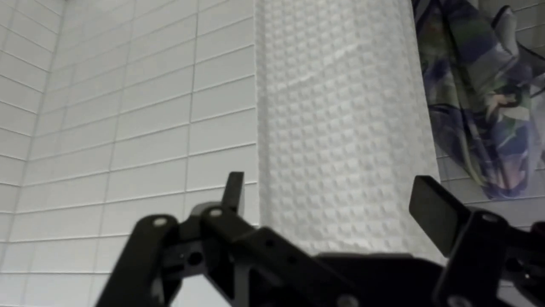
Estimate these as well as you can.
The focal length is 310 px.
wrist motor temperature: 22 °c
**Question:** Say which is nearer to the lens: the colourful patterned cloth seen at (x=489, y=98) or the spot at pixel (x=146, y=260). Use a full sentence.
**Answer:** From the camera's viewpoint, the closer of the colourful patterned cloth seen at (x=489, y=98) and the spot at pixel (x=146, y=260) is the spot at pixel (x=146, y=260).

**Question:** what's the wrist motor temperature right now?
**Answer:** it's 22 °c

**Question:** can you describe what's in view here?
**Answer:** a black gripper reaches in from the bottom of the photo over a white surface with a grid of tile-like lines. a white textured sheet, like a paper towel or cloth, runs down the middle. on the right there's a crumpled, multicoloured piece of fabric.

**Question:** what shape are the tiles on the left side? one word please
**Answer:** rectangular

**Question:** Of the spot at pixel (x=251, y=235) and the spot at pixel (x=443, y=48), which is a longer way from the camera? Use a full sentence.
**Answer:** Of the spot at pixel (x=251, y=235) and the spot at pixel (x=443, y=48), the one sitting further away is the spot at pixel (x=443, y=48).

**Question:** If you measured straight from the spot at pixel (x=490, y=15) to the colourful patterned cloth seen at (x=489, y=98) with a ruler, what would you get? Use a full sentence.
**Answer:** The distance separating the spot at pixel (x=490, y=15) and the colourful patterned cloth seen at (x=489, y=98) is roughly 253 mm.

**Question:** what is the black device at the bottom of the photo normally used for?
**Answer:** it's a gripper, used for grabbing and holding things.

